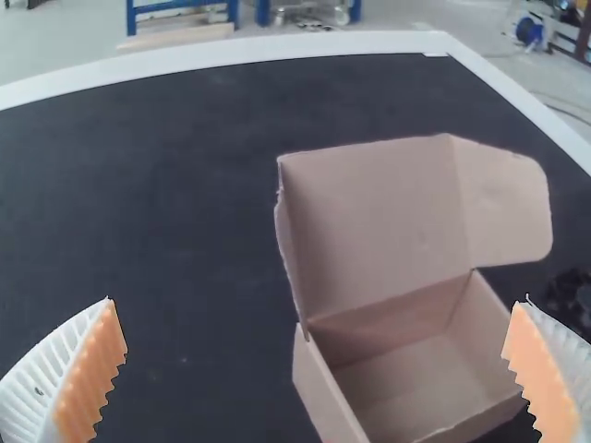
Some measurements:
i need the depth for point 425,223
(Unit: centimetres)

42.0 centimetres

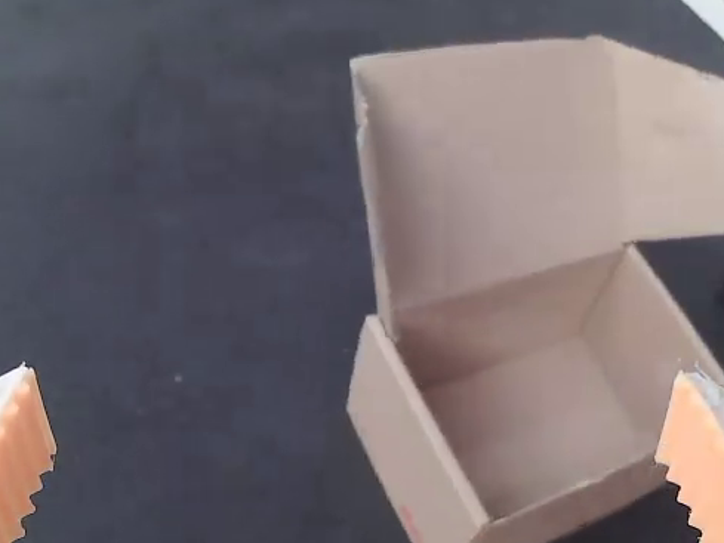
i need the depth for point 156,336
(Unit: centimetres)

48.7 centimetres

